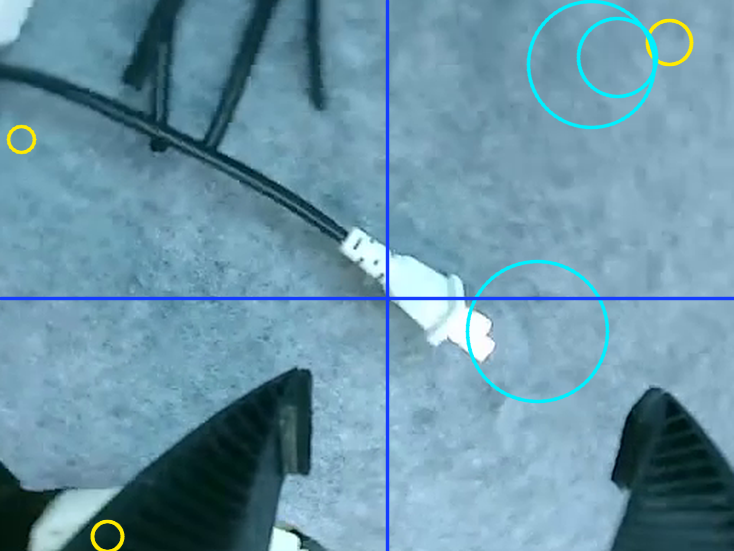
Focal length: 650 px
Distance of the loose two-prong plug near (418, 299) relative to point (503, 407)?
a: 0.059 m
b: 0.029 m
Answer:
a: 0.059 m
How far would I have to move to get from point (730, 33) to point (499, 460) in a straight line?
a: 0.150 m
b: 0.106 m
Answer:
a: 0.150 m
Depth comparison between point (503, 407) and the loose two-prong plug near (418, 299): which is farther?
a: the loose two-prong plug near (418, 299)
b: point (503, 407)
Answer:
b: point (503, 407)
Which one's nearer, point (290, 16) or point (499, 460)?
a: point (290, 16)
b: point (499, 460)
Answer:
a: point (290, 16)
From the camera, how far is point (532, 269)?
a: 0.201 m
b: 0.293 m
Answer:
a: 0.201 m
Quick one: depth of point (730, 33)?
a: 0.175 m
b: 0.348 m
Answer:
a: 0.175 m
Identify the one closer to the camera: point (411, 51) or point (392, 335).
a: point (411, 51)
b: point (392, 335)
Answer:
a: point (411, 51)
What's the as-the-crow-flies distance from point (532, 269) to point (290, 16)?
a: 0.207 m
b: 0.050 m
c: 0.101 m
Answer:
c: 0.101 m
